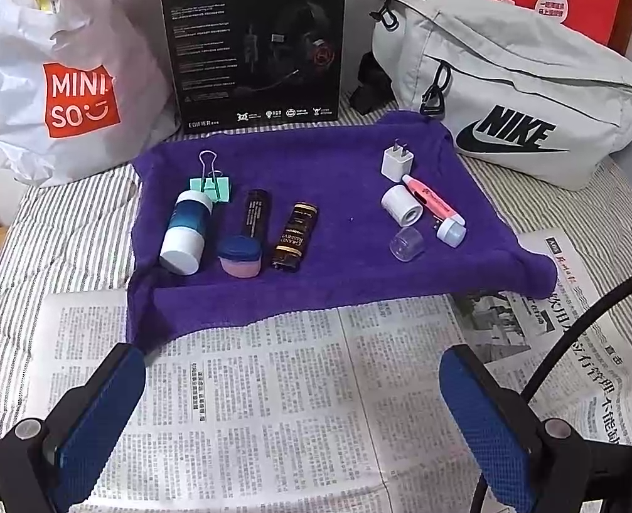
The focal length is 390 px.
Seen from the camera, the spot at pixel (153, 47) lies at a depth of 38.5 cm.
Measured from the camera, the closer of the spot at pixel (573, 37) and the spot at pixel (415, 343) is the spot at pixel (415, 343).
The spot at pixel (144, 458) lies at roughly 22.5 cm from the camera.
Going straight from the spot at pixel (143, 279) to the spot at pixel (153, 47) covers 30.0 cm.
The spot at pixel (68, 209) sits 38.0 cm from the camera.
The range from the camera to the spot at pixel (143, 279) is 27.2 cm.
